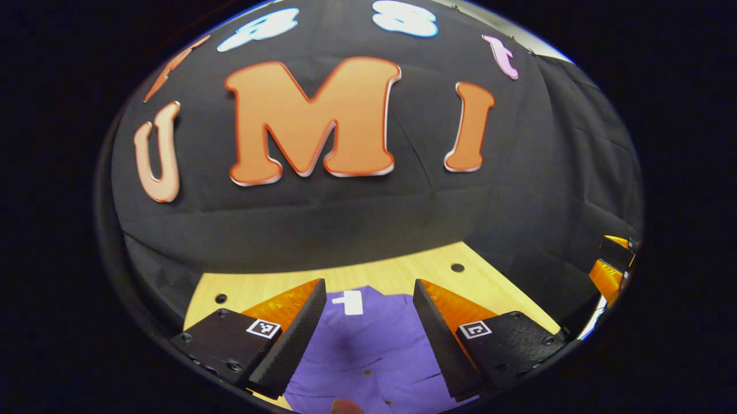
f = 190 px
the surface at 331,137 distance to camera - 0.33 meters
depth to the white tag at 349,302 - 0.47 meters
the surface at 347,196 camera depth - 0.44 meters
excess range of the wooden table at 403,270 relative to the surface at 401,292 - 0.09 meters
